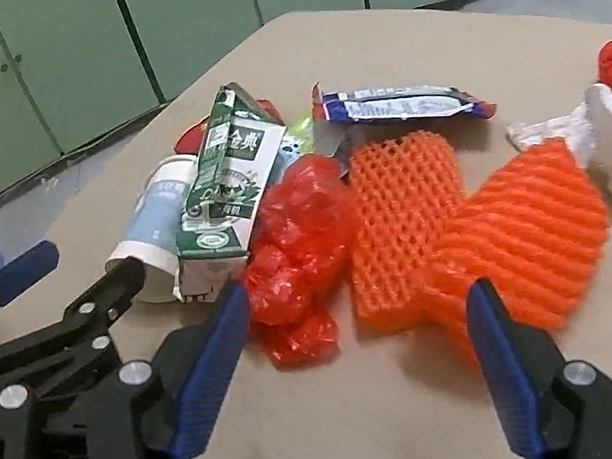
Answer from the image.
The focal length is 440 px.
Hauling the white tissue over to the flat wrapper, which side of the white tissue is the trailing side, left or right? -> Right.
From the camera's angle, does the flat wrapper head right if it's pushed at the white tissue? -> Yes.
